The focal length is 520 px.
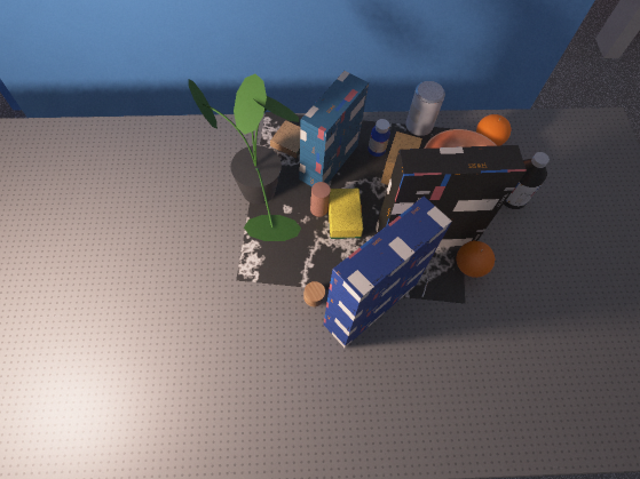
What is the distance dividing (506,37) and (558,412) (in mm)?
1082

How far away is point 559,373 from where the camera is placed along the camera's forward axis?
1.009m

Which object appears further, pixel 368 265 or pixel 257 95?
pixel 257 95

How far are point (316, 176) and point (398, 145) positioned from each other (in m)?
0.192

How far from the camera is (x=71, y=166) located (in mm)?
1170

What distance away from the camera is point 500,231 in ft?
3.752

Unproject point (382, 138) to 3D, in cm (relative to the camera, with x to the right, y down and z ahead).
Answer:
(14.0, -22.5, 116.0)

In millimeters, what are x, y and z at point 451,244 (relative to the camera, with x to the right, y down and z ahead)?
(278, 9, 1109)

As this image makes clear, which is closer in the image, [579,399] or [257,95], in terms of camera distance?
[257,95]

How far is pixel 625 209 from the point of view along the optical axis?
118.4 cm

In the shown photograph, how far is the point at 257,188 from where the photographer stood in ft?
3.467

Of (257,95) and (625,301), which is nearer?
(257,95)

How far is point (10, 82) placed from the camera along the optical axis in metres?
1.578

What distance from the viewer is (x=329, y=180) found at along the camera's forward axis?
117.0 centimetres

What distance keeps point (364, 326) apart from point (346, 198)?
284 millimetres

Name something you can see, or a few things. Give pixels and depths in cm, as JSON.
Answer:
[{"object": "box", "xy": [382, 270], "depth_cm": 78.6}]

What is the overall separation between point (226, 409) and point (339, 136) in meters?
0.575

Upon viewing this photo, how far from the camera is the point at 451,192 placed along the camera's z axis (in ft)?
3.011
